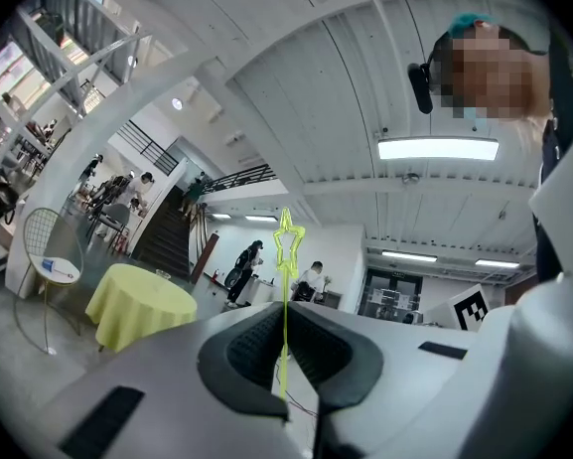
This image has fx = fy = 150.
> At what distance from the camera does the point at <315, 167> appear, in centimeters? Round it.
221cm
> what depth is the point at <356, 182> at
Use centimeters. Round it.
207cm
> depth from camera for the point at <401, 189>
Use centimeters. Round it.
166cm
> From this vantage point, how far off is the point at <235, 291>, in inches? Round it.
113in
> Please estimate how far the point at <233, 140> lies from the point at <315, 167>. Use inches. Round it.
248in
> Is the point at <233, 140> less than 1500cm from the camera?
yes
